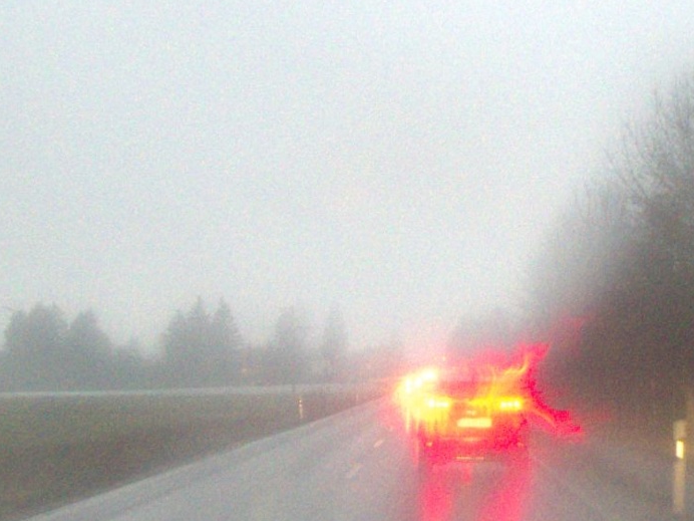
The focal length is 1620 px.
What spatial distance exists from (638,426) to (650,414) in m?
0.19

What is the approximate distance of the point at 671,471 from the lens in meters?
18.9

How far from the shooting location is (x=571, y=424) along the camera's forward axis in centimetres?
2436

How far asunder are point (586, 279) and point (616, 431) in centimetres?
3435

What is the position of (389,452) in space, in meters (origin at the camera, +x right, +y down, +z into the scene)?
(0.64, 2.74, 24.27)

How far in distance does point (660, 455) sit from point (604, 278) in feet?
112

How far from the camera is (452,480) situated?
24.2 m

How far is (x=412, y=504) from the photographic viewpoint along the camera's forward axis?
24137mm

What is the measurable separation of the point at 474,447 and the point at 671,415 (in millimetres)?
5724

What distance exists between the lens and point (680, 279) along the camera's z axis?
5131cm

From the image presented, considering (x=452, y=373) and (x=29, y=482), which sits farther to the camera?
(x=29, y=482)

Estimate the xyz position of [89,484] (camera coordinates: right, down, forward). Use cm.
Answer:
(-427, 354, 2715)

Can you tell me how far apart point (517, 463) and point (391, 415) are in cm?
203

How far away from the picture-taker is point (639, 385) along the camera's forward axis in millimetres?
18998

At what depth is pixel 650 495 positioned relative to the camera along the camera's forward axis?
1890cm

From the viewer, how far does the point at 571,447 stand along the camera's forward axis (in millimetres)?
24149

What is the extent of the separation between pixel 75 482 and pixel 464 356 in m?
7.03

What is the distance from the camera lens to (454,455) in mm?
24280

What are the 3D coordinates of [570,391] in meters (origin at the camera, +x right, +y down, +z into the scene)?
(3.39, 1.87, 24.35)
